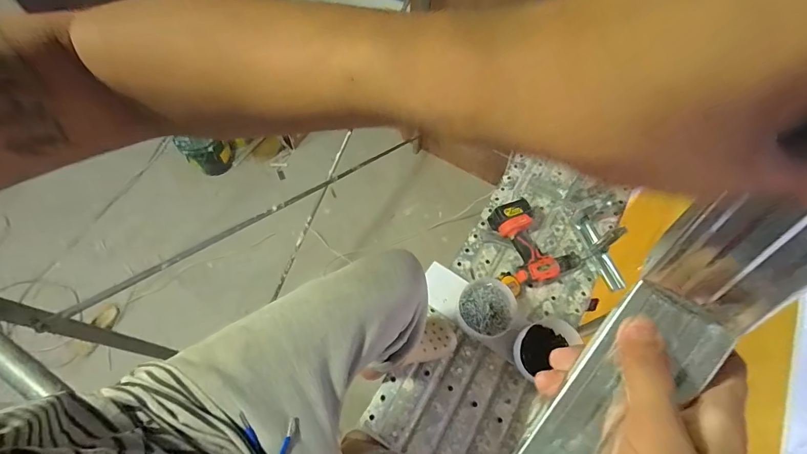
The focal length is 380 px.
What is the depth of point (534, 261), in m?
1.058
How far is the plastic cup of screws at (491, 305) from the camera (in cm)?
101.2
